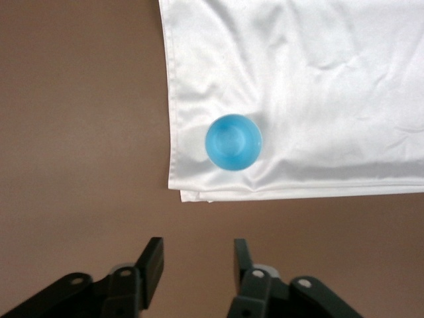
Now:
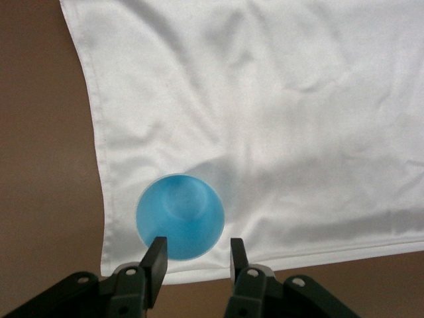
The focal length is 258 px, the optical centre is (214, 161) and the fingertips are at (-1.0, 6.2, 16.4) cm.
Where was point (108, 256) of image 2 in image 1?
[173, 175]
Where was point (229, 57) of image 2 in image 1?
[270, 39]
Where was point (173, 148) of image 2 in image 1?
[224, 103]
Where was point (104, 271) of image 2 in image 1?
[171, 184]
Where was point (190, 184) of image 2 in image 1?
[234, 130]
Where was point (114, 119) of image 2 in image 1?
[183, 79]
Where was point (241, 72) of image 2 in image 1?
[277, 51]
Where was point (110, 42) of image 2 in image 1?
[186, 23]
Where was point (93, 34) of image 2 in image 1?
[176, 16]
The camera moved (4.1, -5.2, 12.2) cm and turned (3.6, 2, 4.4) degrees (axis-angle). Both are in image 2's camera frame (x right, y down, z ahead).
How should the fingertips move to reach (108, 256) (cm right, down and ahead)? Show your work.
Same point in image 1: (173, 175)
Lens distortion: small
With the camera's turn undone = (173, 175) rotated by (-3.6, -2, -4.4) degrees = (165, 195)
Shift in y = 195 - 256 = -61 px
Pixels from centre = 195 - 161 = 34 px
Depth = (focal length * move down - pixels from centre * move ahead) / shift = (258 * (-5.2) - 34 * 12.2) / (-61) = (-1341.6 - 414.8) / (-61) = -1756.4 / (-61) = 28.8 cm
Right of the camera: about -11.9 cm
Down from the camera: about 10.8 cm
Offset = (right, down, depth) - fingertips = (-11.9, 10.8, 28.8) - (-1.0, 6.2, 16.4) = (-10.9, 4.6, 12.4) cm
Between the fingers? no
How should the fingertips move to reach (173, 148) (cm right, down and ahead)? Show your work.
Same point in image 1: (224, 103)
Lens distortion: small
With the camera's turn undone = (224, 103) rotated by (-3.6, -2, -4.4) degrees = (211, 120)
Shift in x = 211 - 173 = 38 px
Pixels from centre = 211 - 214 = -3 px
Depth = (focal length * move right - pixels from centre * move ahead) / shift = (258 * 4.1 - (-3) * 12.2) / 38 = (1057.8 - (-36.6)) / 38 = 1094.4 / 38 = 28.8 cm
Right of the camera = (x - centre x) * depth / focal length = (173 - 214) * 28.8 / 258 = -4.6 cm
Down from the camera = (y - centre y) * depth / focal length = (148 - 161) * 28.8 / 258 = -1.5 cm
Offset = (right, down, depth) - fingertips = (-4.6, -1.5, 28.8) - (-1.0, 6.2, 16.4) = (-3.6, -7.7, 12.4) cm
Between the fingers? no
